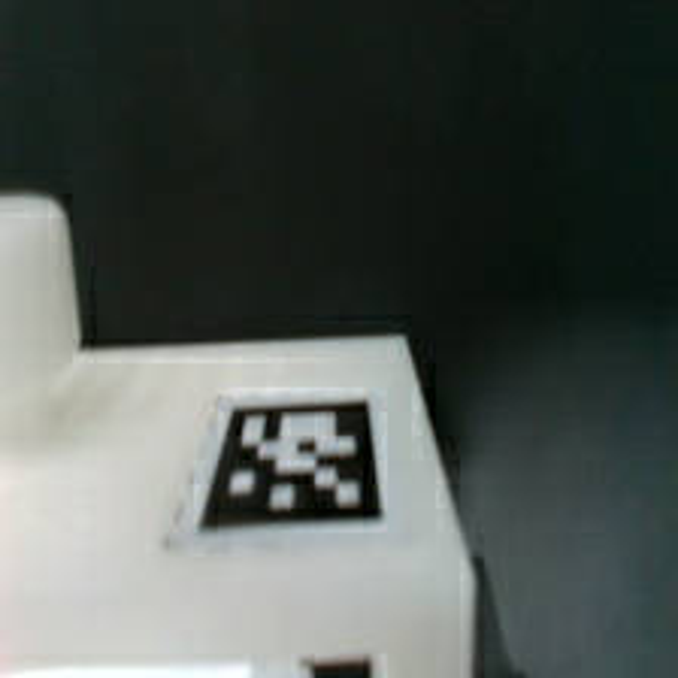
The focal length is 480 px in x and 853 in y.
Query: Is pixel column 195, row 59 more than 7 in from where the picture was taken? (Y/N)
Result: N.
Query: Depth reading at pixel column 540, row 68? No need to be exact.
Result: 3 in.
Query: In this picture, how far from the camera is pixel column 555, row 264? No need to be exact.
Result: 3 in.
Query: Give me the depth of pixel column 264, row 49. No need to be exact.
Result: 3 in.
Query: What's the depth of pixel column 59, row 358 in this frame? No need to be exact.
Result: 3 in.
